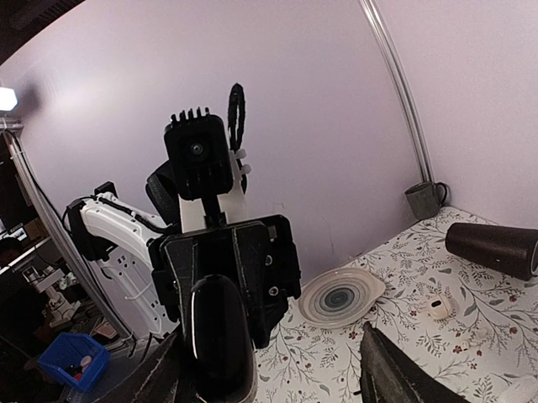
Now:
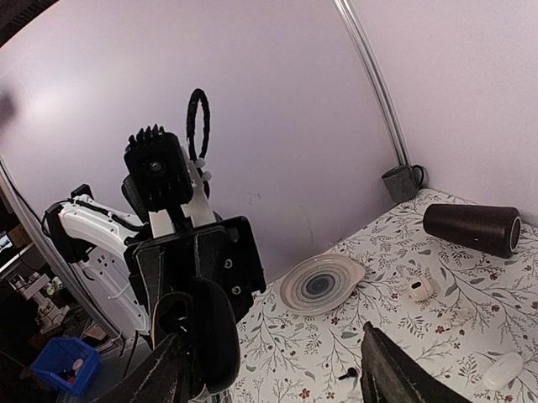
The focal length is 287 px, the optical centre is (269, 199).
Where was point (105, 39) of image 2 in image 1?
[135, 38]
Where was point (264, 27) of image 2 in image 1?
[295, 36]
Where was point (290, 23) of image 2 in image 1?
[321, 34]
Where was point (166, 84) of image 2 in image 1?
[195, 87]
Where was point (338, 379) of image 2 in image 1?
[353, 394]
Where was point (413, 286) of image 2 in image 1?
[432, 305]
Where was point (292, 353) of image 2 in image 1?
[308, 365]
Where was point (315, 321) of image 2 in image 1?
[332, 335]
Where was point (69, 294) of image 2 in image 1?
[82, 290]
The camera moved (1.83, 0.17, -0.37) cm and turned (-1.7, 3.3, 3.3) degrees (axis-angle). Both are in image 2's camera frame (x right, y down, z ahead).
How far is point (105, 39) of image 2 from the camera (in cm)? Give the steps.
Same point in image 1: (135, 38)
Lens distortion: too large to triangulate
Depth ≈ 53.8 cm
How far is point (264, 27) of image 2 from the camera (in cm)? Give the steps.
Same point in image 1: (295, 36)
Lens distortion: too large to triangulate
Depth ≈ 62.8 cm
